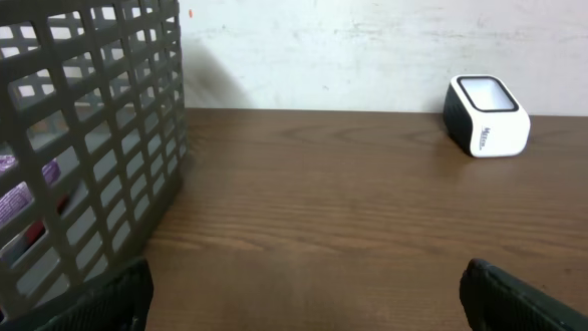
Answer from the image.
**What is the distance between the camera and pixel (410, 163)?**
about 17.8 inches

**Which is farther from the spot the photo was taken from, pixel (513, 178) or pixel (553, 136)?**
pixel (553, 136)

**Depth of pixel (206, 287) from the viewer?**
about 11.3 inches

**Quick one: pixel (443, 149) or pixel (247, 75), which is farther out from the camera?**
pixel (247, 75)

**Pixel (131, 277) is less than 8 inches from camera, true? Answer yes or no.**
yes

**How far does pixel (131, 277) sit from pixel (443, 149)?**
about 18.9 inches

